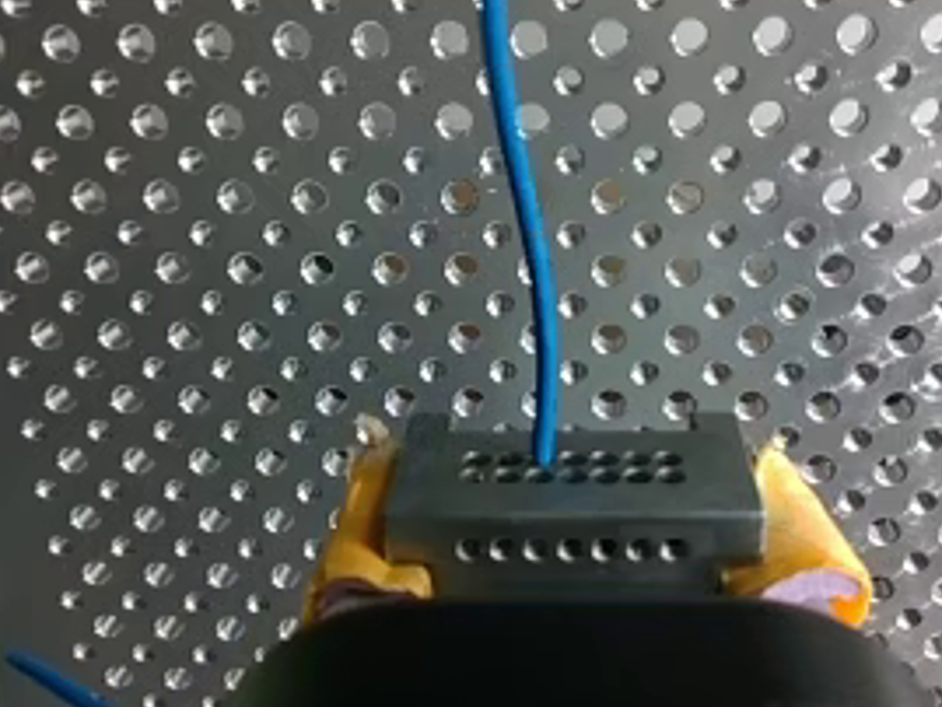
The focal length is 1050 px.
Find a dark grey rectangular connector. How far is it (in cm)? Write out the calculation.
Pixel: (625, 523)
Edge pixels: (386, 509), (757, 504)
Span in the image = sqrt((757 - 386)^2 + (509 - 504)^2) = 371 px
Actual span: about 4.1 cm
Distance = focal length * actual span / span in the image = 1050 * 4.1 / 371 = 11.6 cm
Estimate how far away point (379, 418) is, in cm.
30.6
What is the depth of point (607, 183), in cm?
27.8
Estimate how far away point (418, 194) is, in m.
0.280
